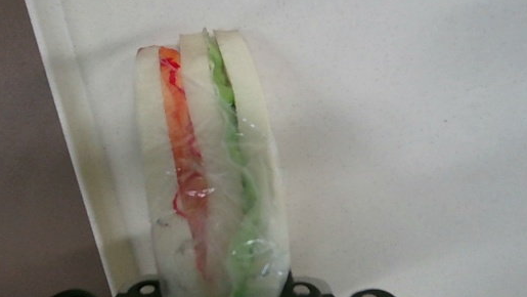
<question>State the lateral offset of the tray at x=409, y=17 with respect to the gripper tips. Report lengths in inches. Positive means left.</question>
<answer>-3.2</answer>
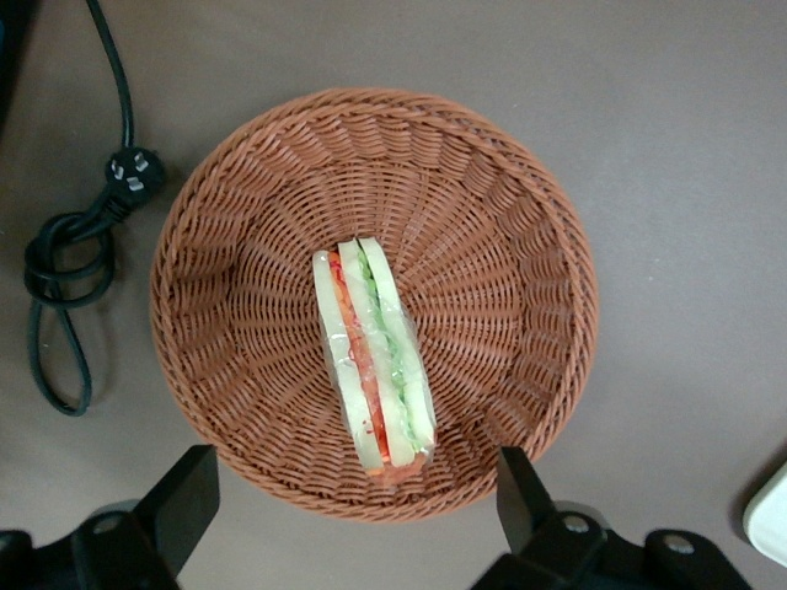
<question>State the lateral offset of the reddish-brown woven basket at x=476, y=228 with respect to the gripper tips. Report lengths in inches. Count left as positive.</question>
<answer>-2.7</answer>
